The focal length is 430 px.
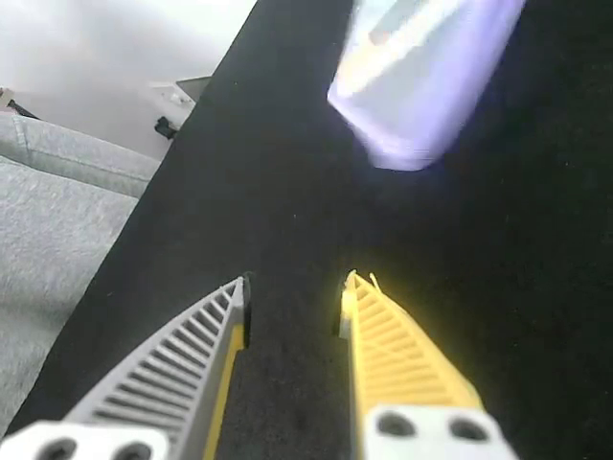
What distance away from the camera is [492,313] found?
214 mm

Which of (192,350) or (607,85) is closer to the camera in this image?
(192,350)

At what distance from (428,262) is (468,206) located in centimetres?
4.0

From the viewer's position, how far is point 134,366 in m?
0.088

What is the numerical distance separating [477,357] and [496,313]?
0.023 metres

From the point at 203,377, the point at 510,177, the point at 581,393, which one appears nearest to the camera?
the point at 203,377

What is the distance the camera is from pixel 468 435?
0.243 ft

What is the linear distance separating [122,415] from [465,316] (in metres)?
0.186

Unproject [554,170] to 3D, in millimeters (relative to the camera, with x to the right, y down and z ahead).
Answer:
(136, -28, 230)

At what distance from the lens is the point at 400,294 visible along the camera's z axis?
251 mm

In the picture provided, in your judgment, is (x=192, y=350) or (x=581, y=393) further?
(x=581, y=393)

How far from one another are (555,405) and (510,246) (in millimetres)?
78

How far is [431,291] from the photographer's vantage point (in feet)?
0.788

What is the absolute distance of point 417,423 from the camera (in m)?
0.075

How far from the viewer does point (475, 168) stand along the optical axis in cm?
26.0

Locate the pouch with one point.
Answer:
[421,78]

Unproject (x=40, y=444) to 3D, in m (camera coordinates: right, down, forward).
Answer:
(-0.039, 0.034, 0.067)

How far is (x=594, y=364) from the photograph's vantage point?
179mm
